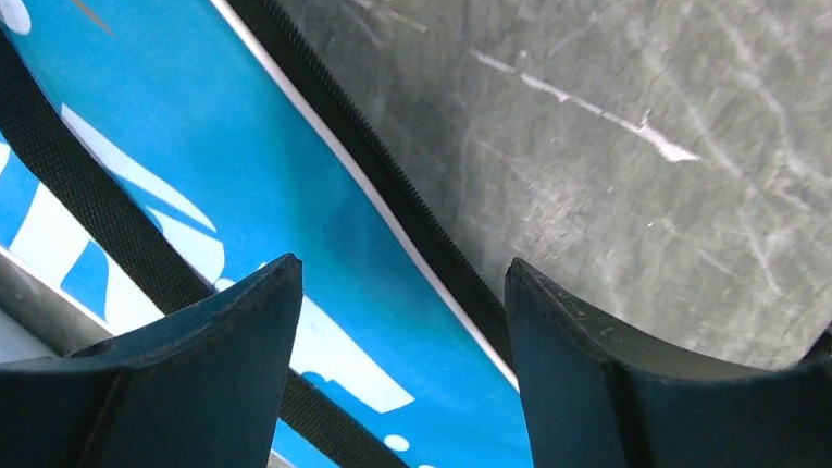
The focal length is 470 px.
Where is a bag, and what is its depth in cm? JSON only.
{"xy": [188, 133], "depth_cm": 17.7}
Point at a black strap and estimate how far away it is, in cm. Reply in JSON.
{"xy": [53, 155], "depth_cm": 18.7}
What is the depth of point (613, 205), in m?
0.21
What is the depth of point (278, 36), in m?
0.18
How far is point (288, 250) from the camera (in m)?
0.19
